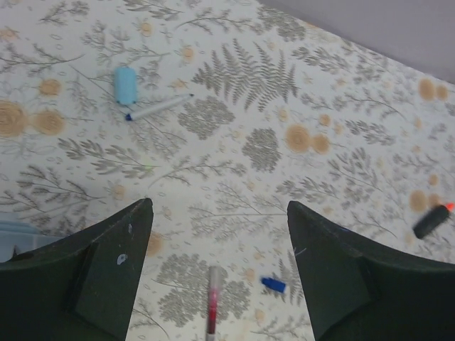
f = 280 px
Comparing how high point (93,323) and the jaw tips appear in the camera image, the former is lower.
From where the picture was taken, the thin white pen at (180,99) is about 14 inches away.
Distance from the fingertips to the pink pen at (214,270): 9 inches.
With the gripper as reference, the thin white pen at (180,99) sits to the left.
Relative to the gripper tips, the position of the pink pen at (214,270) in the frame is lower.
